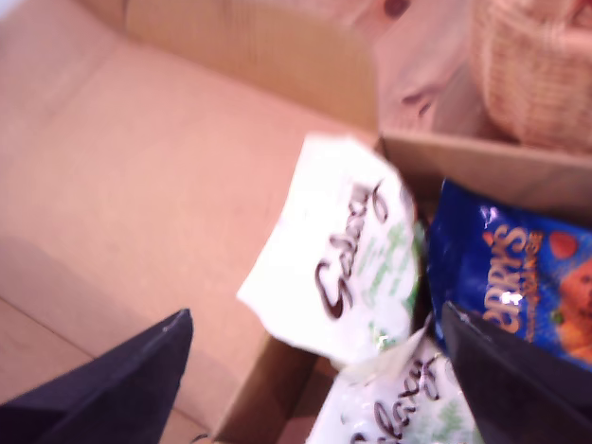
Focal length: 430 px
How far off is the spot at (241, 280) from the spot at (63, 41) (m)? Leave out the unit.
0.195
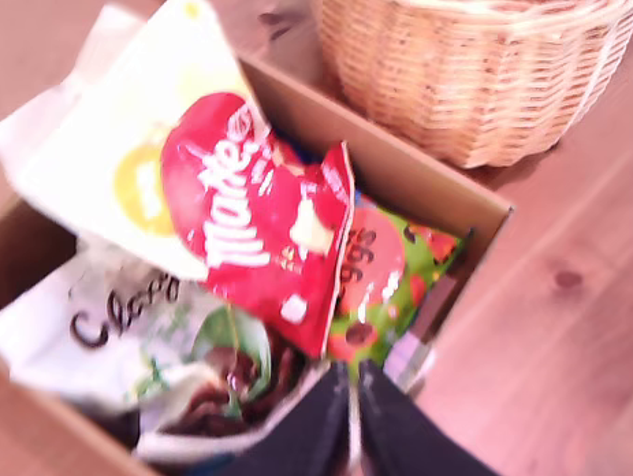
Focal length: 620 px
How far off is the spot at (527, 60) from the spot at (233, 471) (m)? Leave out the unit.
0.278
